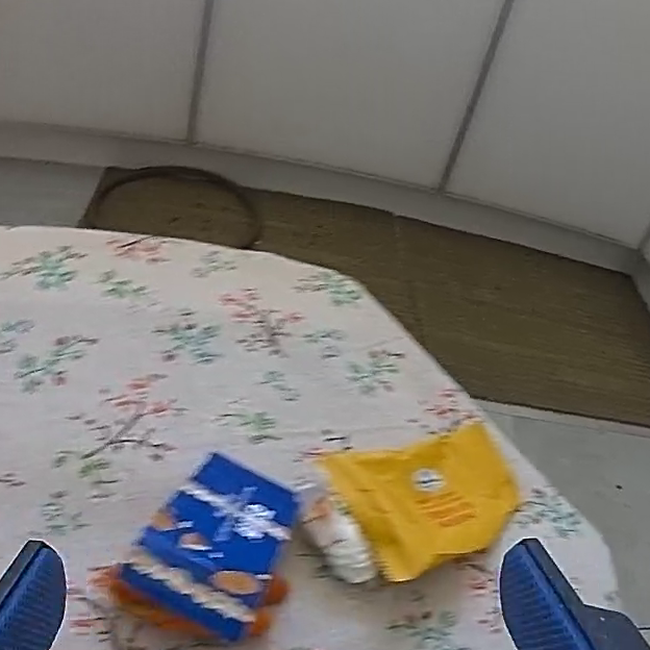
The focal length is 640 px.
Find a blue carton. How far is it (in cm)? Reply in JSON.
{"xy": [202, 560], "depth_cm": 25.0}
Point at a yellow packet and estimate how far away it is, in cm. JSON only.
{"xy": [433, 500], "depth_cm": 34.0}
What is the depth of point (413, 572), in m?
0.288
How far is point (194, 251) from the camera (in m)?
0.449
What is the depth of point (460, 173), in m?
0.957
